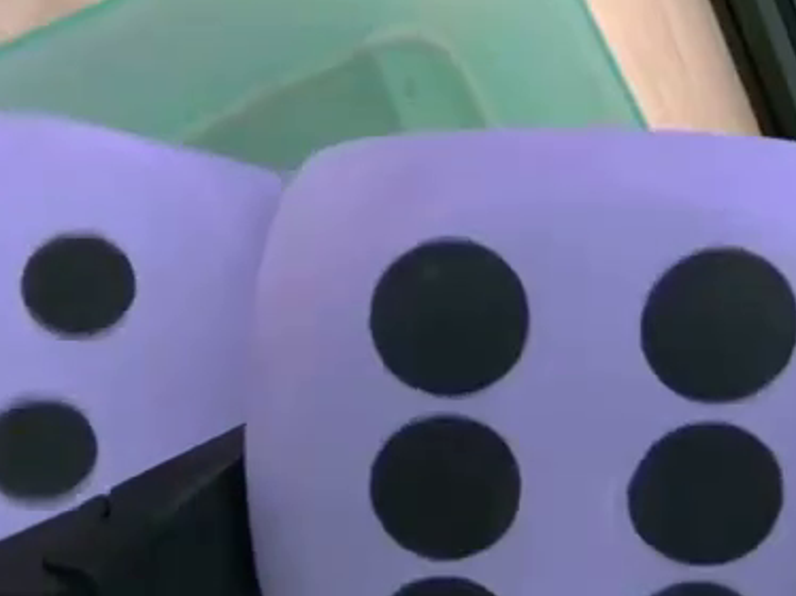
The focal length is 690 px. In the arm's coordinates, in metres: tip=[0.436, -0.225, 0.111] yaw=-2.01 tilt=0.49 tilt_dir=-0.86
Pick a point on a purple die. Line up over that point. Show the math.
Purple die: at (582, 433)
Spot straight below the gripper: (557, 436)
Gap right in the image ≈ -0.008 m (as if seen from straight overhead; perspective puts the point's pixel right of the landing spot)
Gap up in the image ≈ 0.004 m
Image right, in the arm's axes = (cos(yaw), sin(yaw)) = (cos(-2.01), sin(-2.01)) = (-0.425, -0.905)
Image up, in the arm's axes = (-sin(yaw), cos(yaw)) = (0.905, -0.425)
Move = gap right × image right + gap up × image up = -0.008 × (-0.425, -0.905) + 0.004 × (0.905, -0.425) = (0.007, 0.006) m
Goal = tip + move = (0.436, -0.225) + (0.007, 0.006) = (0.443, -0.219) m
Length of the move = √(0.007² + 0.006²) = 0.009 m
Lined up already (within 0.02 m)? 0.009 < 0.02, so yes
